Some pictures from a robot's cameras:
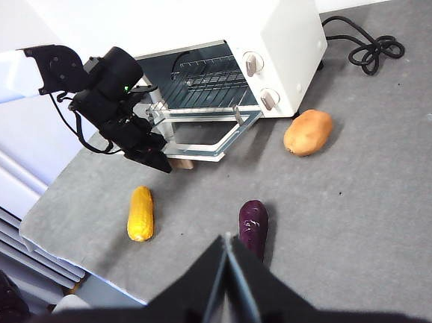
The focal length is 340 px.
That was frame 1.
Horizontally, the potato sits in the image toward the right.
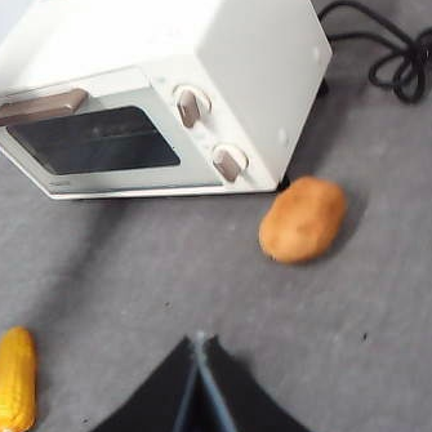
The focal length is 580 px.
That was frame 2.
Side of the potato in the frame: right.
